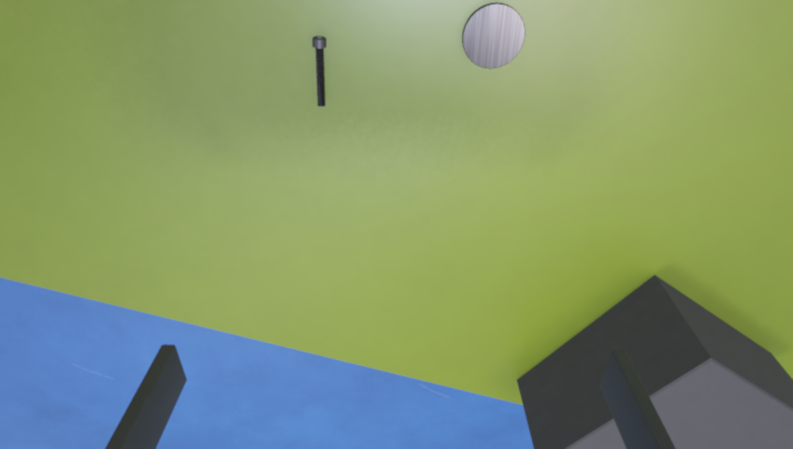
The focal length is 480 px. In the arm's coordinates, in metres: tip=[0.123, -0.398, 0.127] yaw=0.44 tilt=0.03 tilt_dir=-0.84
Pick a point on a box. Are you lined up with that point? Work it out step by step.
Box: pixel (677, 371)
Spot straight below the gripper: (394, 186)
Gap right in the image ≈ 0.115 m
Gap up in the image ≈ -0.057 m
Image right, in the arm's axes = (cos(yaw), sin(yaw)) = (cos(0.44), sin(0.44)) = (0.905, 0.426)
Image up, in the arm's axes = (-sin(yaw), cos(yaw)) = (-0.426, 0.905)
Move = gap right × image right + gap up × image up = 0.115 × (0.905, 0.426) + (-0.057) × (-0.426, 0.905) = (0.128, -0.003) m
New position = tip + move = (0.123, -0.398) + (0.128, -0.003) = (0.251, -0.401) m
Length of the move = √(0.128² + (-0.003)²) = 0.128 m
Lined up (within 0.02 m)? 0.128 ≥ 0.02, so no
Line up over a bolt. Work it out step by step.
Bolt: pixel (320, 68)
Spot straight below the gripper: (394, 186)
Gap right in the image ≈ -0.025 m
Gap up in the image ≈ 0.050 m
Image right, in the arm's axes = (cos(yaw), sin(yaw)) = (cos(0.44), sin(0.44)) = (0.905, 0.426)
Image up, in the arm's axes = (-sin(yaw), cos(yaw)) = (-0.426, 0.905)
Move = gap right × image right + gap up × image up = -0.025 × (0.905, 0.426) + 0.050 × (-0.426, 0.905) = (-0.044, 0.035) m
New position = tip + move = (0.123, -0.398) + (-0.044, 0.035) = (0.079, -0.363) m
Length of the move = √((-0.044)² + 0.035²) = 0.056 m
Lined up already (within 0.02 m)? 0.056 ≥ 0.02, so no
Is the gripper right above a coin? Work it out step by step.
Coin: pixel (493, 36)
Spot straight below the gripper: (394, 186)
Gap right in the image ≈ 0.033 m
Gap up in the image ≈ 0.059 m
Image right, in the arm's axes = (cos(yaw), sin(yaw)) = (cos(0.44), sin(0.44)) = (0.905, 0.426)
Image up, in the arm's axes = (-sin(yaw), cos(yaw)) = (-0.426, 0.905)
Move = gap right × image right + gap up × image up = 0.033 × (0.905, 0.426) + 0.059 × (-0.426, 0.905) = (0.005, 0.067) m
New position = tip + move = (0.123, -0.398) + (0.005, 0.067) = (0.128, -0.331) m
Length of the move = √(0.005² + 0.067²) = 0.067 m
Lined up (within 0.02 m)? 0.067 ≥ 0.02, so no
